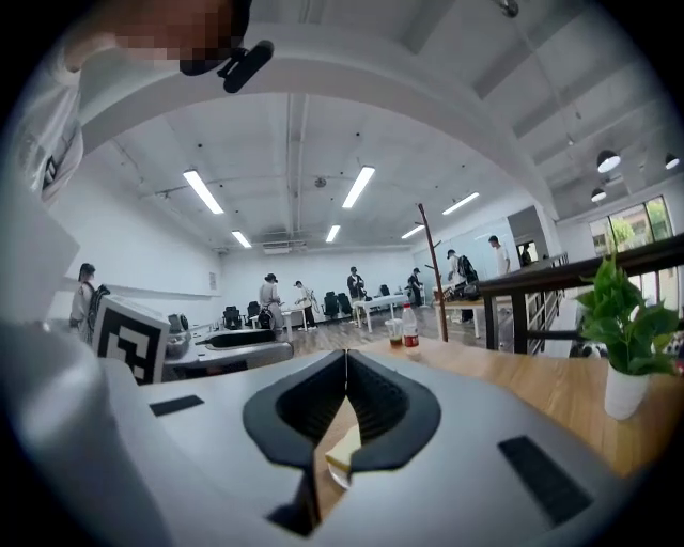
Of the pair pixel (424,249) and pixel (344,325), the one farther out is pixel (424,249).
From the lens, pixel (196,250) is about 3.86 meters away.
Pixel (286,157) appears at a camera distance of 2.43 meters.
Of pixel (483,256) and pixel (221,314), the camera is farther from pixel (221,314).
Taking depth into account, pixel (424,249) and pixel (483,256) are 2.27 meters apart.
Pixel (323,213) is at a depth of 4.96 meters.
